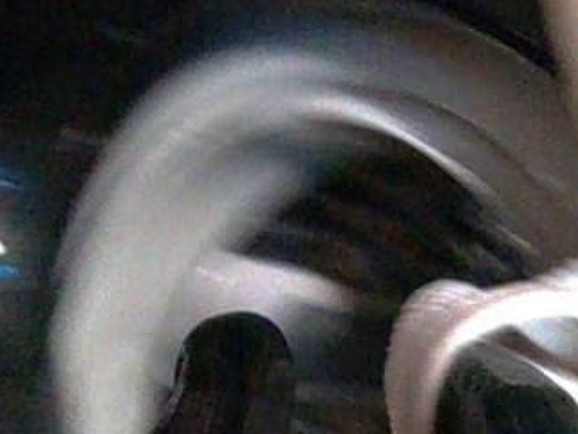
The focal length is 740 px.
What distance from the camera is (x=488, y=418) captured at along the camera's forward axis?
7.5cm

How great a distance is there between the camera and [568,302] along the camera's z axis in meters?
0.102

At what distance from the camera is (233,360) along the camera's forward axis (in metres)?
0.083

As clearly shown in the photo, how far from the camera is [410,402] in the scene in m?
0.093

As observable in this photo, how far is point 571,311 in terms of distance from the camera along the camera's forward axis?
10.2 centimetres

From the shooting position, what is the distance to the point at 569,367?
0.103 meters

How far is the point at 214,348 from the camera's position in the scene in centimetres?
8.7

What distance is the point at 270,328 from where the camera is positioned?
92 millimetres

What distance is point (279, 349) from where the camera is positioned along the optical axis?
89 mm
